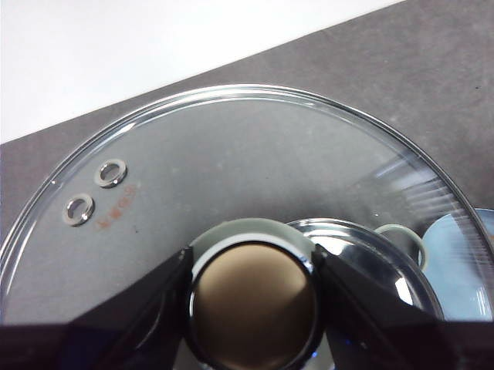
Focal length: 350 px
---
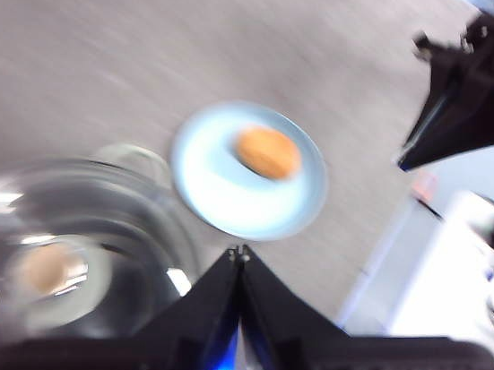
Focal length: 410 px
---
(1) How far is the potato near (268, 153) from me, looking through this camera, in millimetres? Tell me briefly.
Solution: 533 mm from the camera.
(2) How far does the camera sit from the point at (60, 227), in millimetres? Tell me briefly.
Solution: Depth: 384 mm.
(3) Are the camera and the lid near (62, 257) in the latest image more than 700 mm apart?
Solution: No.
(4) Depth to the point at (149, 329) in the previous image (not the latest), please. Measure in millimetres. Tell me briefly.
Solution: 85 mm or so.
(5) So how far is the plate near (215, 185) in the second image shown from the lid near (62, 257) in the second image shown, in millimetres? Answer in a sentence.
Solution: That's roughly 255 mm.
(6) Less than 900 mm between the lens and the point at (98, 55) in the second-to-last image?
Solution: Yes.
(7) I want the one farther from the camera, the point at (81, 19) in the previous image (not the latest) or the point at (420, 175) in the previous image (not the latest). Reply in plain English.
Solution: The point at (81, 19) in the previous image (not the latest), by depth.
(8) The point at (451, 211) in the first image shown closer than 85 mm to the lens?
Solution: No.
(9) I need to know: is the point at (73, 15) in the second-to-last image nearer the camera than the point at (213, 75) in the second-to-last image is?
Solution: Yes.
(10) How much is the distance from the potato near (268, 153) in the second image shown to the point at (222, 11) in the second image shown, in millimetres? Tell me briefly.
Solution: roughly 283 mm
